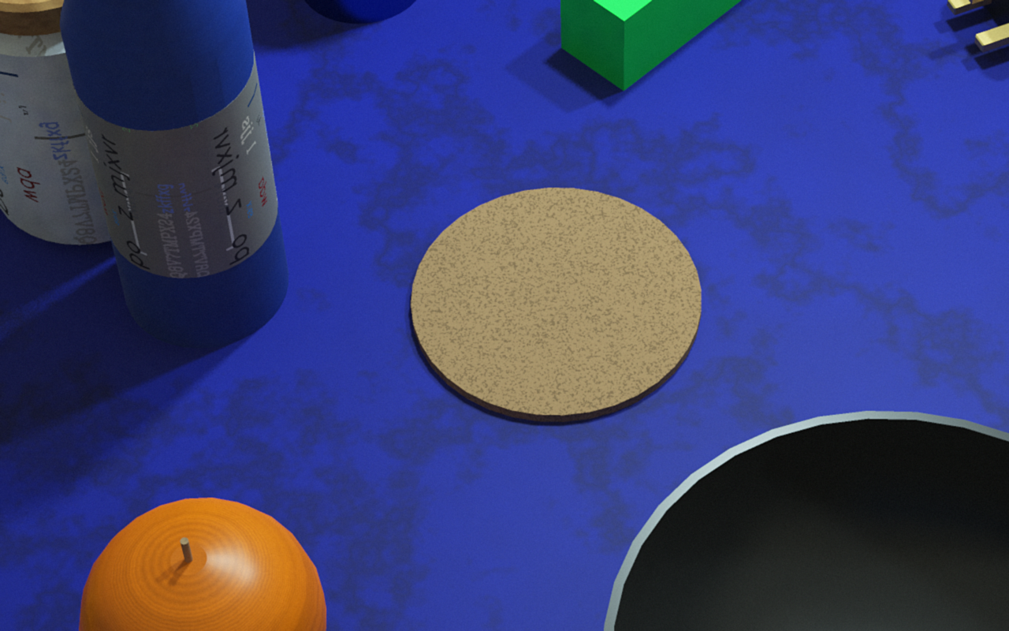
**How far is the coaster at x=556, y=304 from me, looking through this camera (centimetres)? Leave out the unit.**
89.3

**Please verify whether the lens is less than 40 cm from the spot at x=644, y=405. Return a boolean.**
False

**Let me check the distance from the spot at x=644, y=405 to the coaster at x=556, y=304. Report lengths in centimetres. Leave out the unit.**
5.2

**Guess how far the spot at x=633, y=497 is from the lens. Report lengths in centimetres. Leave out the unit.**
84.6

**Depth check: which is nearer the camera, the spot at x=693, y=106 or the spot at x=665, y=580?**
spot at x=665, y=580

